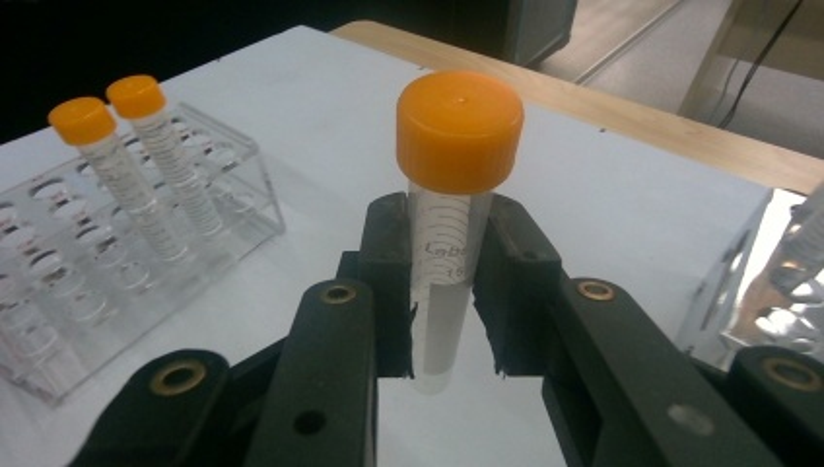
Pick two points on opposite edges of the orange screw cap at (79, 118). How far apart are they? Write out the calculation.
True size: about 1.9 cm
Edge pixels: (70, 102), (93, 141)
Apparent size = sqrt((93 - 70)^2 + (141 - 102)^2) = 45 px
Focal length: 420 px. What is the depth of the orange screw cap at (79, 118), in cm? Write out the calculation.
Distance = focal length * true size / apparent size = 420 * 1.9 / 45 = 17.7 cm
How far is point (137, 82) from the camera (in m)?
0.19
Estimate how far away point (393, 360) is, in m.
0.08
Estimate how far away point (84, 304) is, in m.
0.21
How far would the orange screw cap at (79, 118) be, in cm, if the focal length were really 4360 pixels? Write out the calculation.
Distance = focal length * true size / apparent size = 4360 * 1.9 / 45 = 184.1 cm
